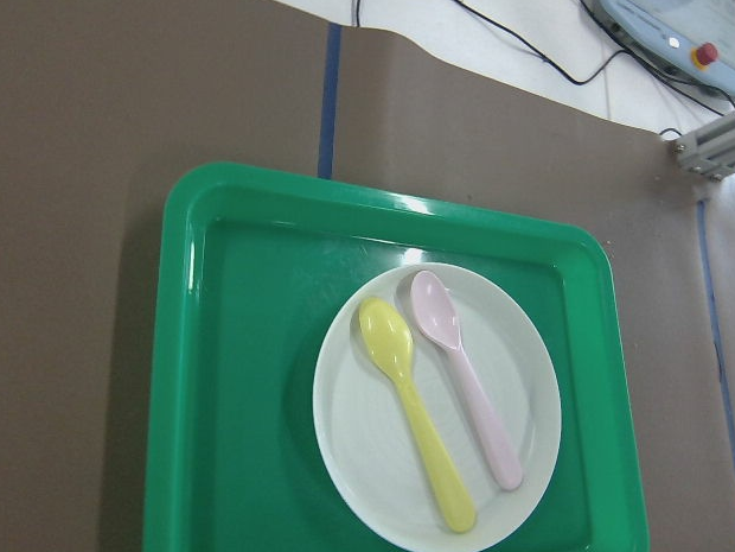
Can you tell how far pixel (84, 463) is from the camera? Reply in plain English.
The estimated depth of pixel (84, 463) from the camera is 26.9 cm.
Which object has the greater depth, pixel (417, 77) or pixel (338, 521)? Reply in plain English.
In terms of distance to the camera, between pixel (417, 77) and pixel (338, 521) the larger belongs to pixel (417, 77).
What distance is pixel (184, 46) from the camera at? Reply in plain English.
Along the camera's viewing axis, pixel (184, 46) is 33.8 cm out.
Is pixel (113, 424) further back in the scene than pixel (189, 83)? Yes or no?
No.
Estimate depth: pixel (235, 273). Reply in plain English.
Pixel (235, 273) is at a depth of 31.8 cm.
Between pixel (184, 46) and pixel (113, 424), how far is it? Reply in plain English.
The distance from pixel (113, 424) to pixel (184, 46) is 22.4 cm.
